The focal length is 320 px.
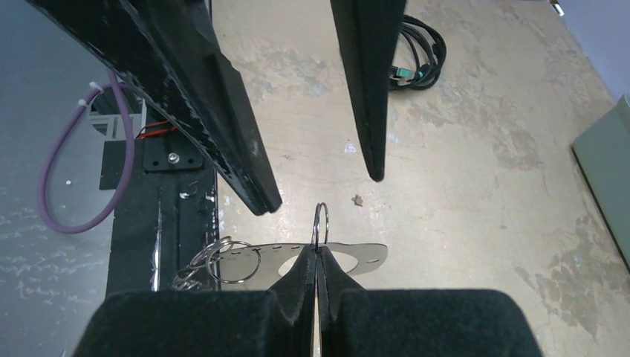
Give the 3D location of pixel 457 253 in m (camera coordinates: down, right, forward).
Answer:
(0.091, 0.173, 0.408)

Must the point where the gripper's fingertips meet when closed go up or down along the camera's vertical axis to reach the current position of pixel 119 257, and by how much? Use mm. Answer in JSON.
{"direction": "down", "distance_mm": 45}

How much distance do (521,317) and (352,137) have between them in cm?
43.6

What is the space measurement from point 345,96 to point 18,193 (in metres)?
0.422

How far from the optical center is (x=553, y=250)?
431 millimetres

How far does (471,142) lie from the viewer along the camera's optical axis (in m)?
0.490

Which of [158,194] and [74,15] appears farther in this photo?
[158,194]

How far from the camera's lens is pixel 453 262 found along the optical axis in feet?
1.320

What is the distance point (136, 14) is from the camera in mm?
65

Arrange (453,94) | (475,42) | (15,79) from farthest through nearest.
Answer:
(475,42) > (453,94) > (15,79)

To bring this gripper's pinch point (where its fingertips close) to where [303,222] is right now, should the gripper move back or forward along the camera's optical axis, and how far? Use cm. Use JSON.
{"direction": "forward", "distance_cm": 25.0}

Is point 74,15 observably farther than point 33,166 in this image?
No

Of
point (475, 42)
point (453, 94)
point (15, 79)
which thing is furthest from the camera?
point (475, 42)

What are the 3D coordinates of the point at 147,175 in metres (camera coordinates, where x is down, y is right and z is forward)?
(-0.008, -0.209, 0.386)

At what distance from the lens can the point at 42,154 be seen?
376 mm

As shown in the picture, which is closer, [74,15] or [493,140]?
[74,15]

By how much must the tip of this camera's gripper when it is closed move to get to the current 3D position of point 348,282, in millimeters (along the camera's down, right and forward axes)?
(-7, 10, -54)

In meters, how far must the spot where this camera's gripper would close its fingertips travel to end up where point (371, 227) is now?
0.268

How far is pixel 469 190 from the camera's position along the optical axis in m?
0.452

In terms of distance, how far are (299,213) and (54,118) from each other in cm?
32.9

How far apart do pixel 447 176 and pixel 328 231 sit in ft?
0.634

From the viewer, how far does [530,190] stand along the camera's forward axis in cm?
46.8

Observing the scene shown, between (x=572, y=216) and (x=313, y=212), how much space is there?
37.6cm

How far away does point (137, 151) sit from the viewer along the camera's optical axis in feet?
1.298

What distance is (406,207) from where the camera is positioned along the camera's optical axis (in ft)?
1.396

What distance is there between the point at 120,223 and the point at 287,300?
13.94 inches

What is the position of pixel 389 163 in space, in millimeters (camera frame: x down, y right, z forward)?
(-25, 96, 451)
